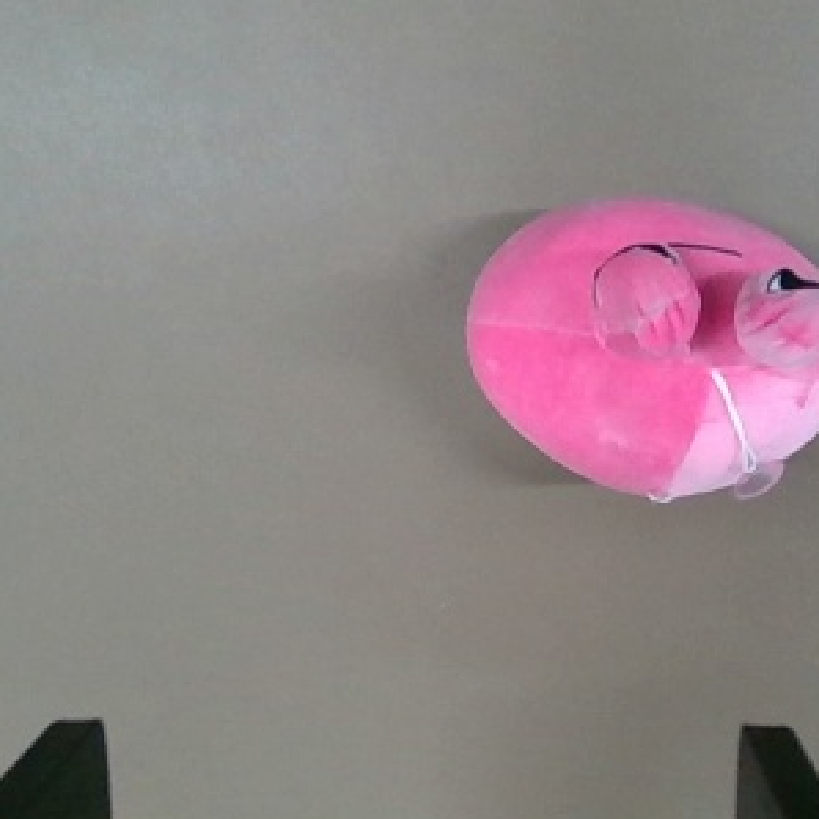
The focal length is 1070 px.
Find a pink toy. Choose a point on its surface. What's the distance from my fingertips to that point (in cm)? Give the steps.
Where the fingertips would meet: at (422, 788), depth: about 16.4 cm
Pink toy: at (660, 344), depth: about 43.2 cm
Ahead = object depth - fingertip depth = 43.2 - 16.4 = 26.8 cm
Right of the fingertips: about 8.0 cm
Down from the fingertips: about -7.9 cm
Straight-line distance = sqrt(ahead^2 + right^2 + down^2) = sqrt(26.8^2 + 8.0^2 + (-7.9)^2) = 29.1 cm
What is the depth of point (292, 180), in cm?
59.4
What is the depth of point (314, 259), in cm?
60.3
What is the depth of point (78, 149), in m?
0.589
